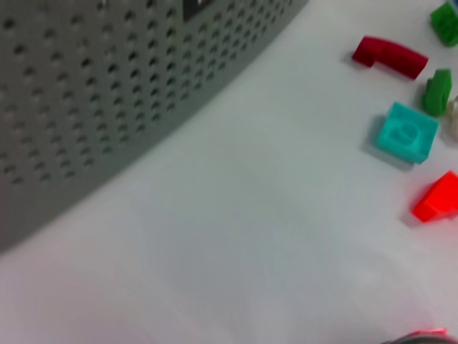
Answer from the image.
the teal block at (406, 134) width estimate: 3.3 centimetres
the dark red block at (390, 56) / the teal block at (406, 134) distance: 6.8 centimetres
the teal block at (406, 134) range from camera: 27.9 centimetres
